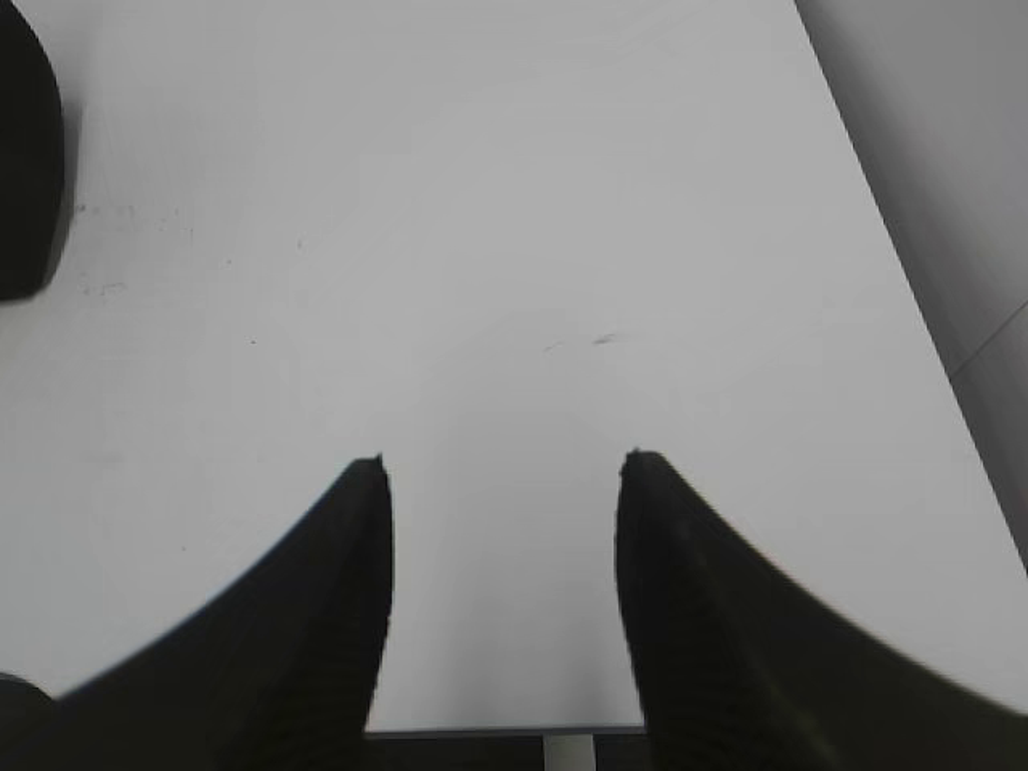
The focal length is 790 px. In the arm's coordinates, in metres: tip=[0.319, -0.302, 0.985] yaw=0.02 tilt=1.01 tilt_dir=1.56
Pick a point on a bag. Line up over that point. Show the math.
Bag: at (24, 159)
Going straight down, the gripper lands at: (475, 728)
Gap right in the picture ≈ -0.211 m
Gap up in the picture ≈ 0.237 m
Picture right, in the arm's axes = (cos(yaw), sin(yaw)) = (cos(0.02), sin(0.02)) = (1.000, 0.020)
Picture up, in the arm's axes = (-sin(yaw), cos(yaw)) = (-0.020, 1.000)
Move = gap right · picture right + gap up · picture up = -0.211 · (1.000, 0.020) + 0.237 · (-0.020, 1.000) = (-0.216, 0.233) m
Target = tip + move = (0.319, -0.302) + (-0.216, 0.233) = (0.103, -0.069) m
Distance to move = √((-0.216)² + 0.233²) = 0.318 m
Lined up before moving (within 0.02 m)? 0.318 ≥ 0.02, so no
